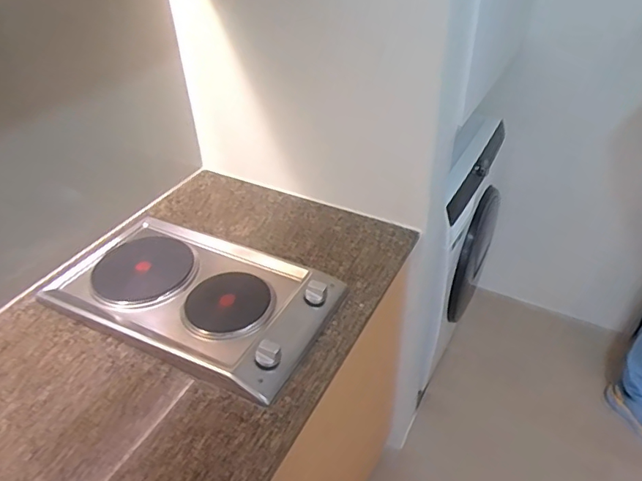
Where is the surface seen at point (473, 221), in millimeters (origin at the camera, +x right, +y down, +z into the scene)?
(453, -58, 1458)

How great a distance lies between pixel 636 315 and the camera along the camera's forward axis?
183.7cm

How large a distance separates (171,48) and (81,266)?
512 millimetres

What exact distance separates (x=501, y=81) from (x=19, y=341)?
4.819 ft

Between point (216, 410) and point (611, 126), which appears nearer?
point (216, 410)

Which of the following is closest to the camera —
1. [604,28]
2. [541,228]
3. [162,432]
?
[162,432]

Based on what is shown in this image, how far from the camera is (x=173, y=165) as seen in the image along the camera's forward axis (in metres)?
1.35

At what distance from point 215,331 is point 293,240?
0.27m

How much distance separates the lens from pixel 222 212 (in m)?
1.17

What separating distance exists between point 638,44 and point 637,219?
0.63m

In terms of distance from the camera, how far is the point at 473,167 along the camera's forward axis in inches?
55.97

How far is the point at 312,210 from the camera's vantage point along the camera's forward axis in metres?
1.15

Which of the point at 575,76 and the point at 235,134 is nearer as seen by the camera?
the point at 235,134

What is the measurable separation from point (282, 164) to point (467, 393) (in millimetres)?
1163

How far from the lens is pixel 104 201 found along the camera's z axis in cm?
119.0

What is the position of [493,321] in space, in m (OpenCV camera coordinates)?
(0.694, 0.325, 1.979)

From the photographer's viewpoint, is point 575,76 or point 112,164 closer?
point 112,164

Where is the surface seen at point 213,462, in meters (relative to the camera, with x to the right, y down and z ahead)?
(-0.145, 0.304, 0.710)

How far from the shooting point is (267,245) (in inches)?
41.79

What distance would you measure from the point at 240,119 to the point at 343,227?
38.2 centimetres

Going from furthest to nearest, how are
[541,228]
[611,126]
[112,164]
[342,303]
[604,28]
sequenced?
[541,228] > [611,126] > [604,28] > [112,164] > [342,303]

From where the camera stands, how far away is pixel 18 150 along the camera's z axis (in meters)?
0.93

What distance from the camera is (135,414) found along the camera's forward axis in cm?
77.2
